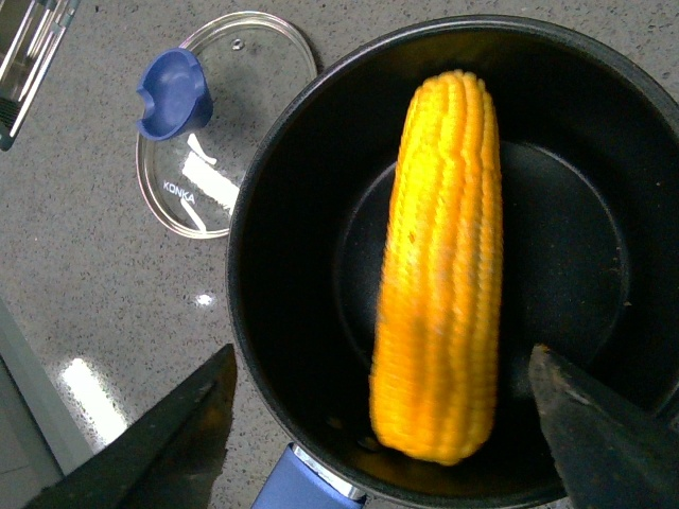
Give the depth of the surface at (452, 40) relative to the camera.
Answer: 158mm
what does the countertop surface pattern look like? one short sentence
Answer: It is grey with fine dark and light speckles.
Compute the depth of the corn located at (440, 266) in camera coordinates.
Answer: 165mm
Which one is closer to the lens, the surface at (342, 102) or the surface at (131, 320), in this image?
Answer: The surface at (342, 102)
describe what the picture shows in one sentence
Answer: A wrist camera view of a gripper over a black pot with a yellow ear of corn inside, with a glass lid with a blue knob beside it on a grey speckled countertop.
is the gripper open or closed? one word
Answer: Open
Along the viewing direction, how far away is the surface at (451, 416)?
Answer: 163mm
